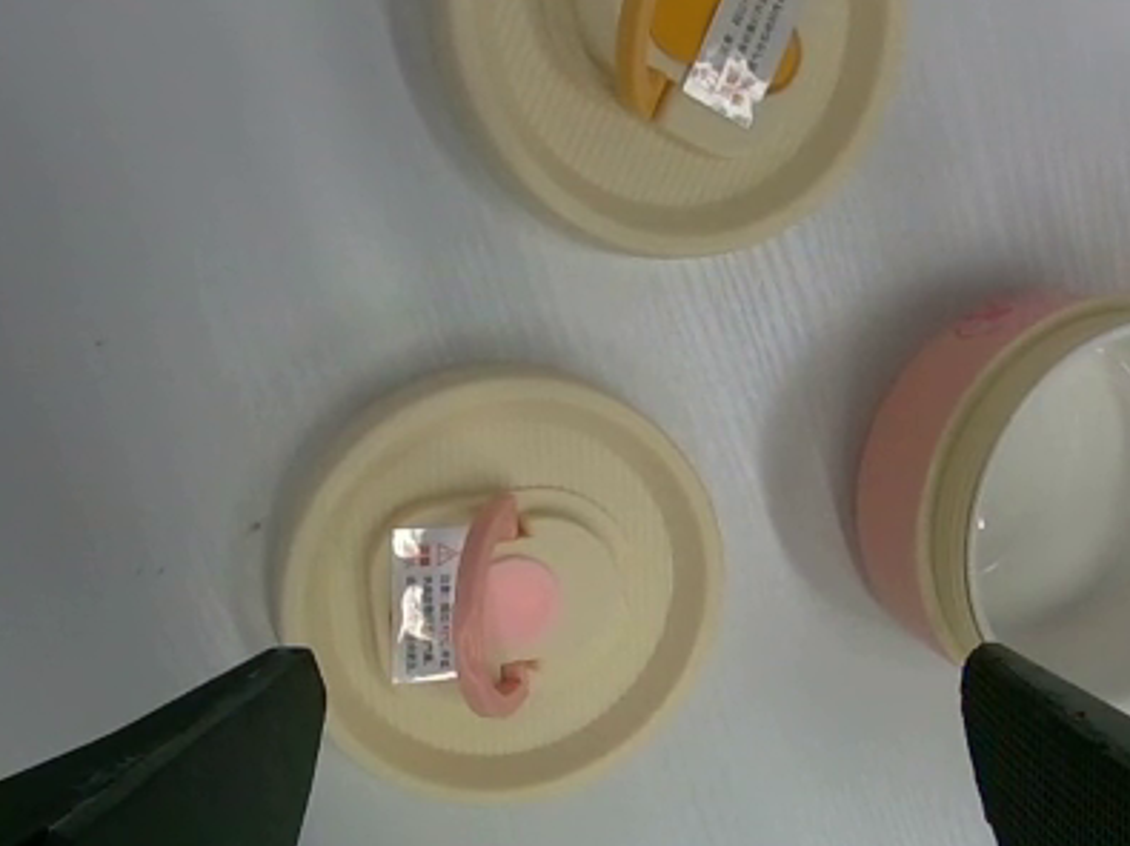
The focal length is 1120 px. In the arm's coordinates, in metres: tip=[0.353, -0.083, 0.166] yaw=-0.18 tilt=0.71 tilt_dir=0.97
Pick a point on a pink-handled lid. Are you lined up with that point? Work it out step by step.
Pink-handled lid: pixel (504, 593)
Going straight down, the gripper lands at: (456, 490)
Offset right in the image: about 0.011 m
Offset up in the image: about -0.025 m
Image right, in the arm's axes = (cos(yaw), sin(yaw)) = (cos(-0.18), sin(-0.18)) = (0.984, -0.179)
Image up, in the arm's axes = (-sin(yaw), cos(yaw)) = (0.179, 0.984)
Move = offset right * image right + offset up * image up = 0.011 * (0.984, -0.179) + (-0.025) * (0.179, 0.984) = (0.006, -0.027) m
Target = tip + move = (0.353, -0.083) + (0.006, -0.027) = (0.359, -0.110) m
Distance to move = sqrt(0.006^2 + (-0.027)^2) = 0.028 m
Lined up (within 0.02 m)? 0.028 >= 0.02, so no
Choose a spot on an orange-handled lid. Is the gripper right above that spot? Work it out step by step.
Orange-handled lid: pixel (667, 30)
Going straight down, the gripper lands at: (456, 490)
Offset right in the image: about 0.052 m
Offset up in the image: about 0.106 m
Image right, in the arm's axes = (cos(yaw), sin(yaw)) = (cos(-0.18), sin(-0.18)) = (0.984, -0.179)
Image up, in the arm's axes = (-sin(yaw), cos(yaw)) = (0.179, 0.984)
Move = offset right * image right + offset up * image up = 0.052 * (0.984, -0.179) + 0.106 * (0.179, 0.984) = (0.070, 0.095) m
Target = tip + move = (0.353, -0.083) + (0.070, 0.095) = (0.423, 0.012) m
Distance to move = sqrt(0.070^2 + 0.095^2) = 0.118 m
Lined up (within 0.02 m)? 0.118 >= 0.02, so no
